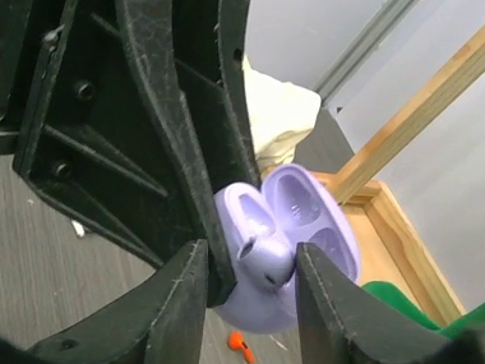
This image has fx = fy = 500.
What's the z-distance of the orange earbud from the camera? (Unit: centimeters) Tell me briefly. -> Estimated at 45.7 cm.
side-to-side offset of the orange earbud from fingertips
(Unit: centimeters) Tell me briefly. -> Roughly 1.7 cm to the left for the orange earbud.
